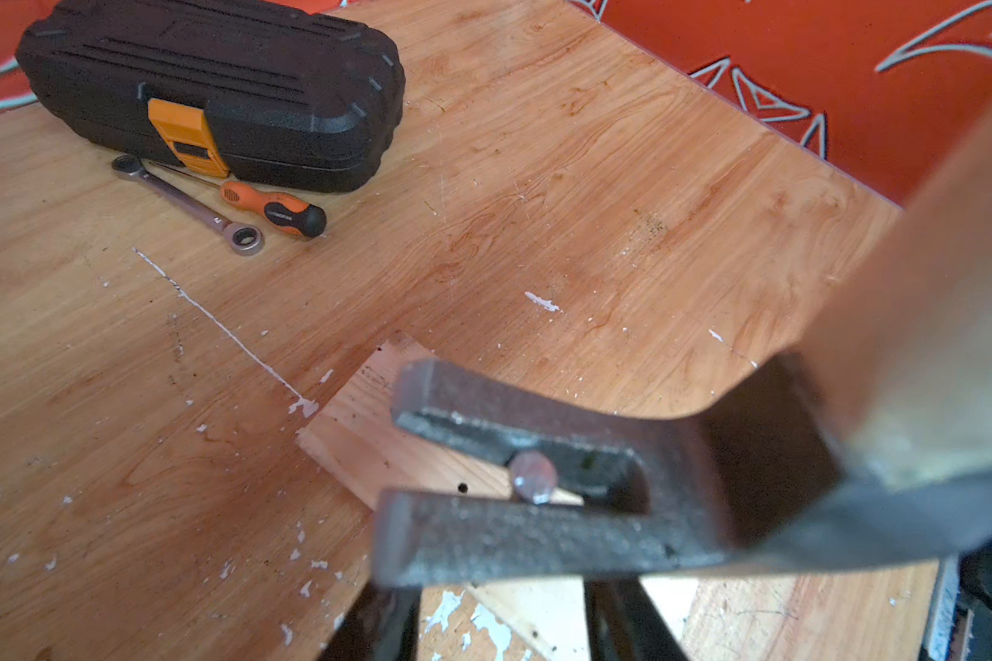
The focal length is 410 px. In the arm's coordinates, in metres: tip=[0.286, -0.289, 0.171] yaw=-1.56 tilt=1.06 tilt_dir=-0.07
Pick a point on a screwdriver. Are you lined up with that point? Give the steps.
Screwdriver: at (274, 208)
Going straight down, the gripper lands at: (465, 578)
Error right in the picture ≈ -0.149 m
Error up in the picture ≈ 0.213 m
Picture right, in the arm's axes = (cos(yaw), sin(yaw)) = (cos(-1.56), sin(-1.56)) = (0.011, -1.000)
Picture up, in the arm's axes = (-sin(yaw), cos(yaw)) = (1.000, 0.011)
Move = error right × picture right + error up × picture up = -0.149 × (0.011, -1.000) + 0.213 × (1.000, 0.011) = (0.211, 0.151) m
Target = tip + move = (0.286, -0.289) + (0.211, 0.151) = (0.497, -0.138) m
Distance to move = √(0.211² + 0.151²) = 0.259 m
Lined up (within 0.02 m)? 0.259 ≥ 0.02, so no
